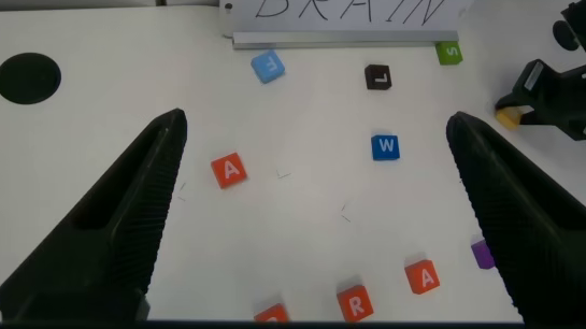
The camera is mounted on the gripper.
Which way, left or right in the camera's view, would the green block located at (x=449, y=55) move if kicked on the side turned away from the light blue block located at (x=266, y=63)? Left.
Suppose the green block located at (x=449, y=55) gets packed so it sits right over the light blue block located at (x=266, y=63). In the photo, does the green block located at (x=449, y=55) move right or left? Left.
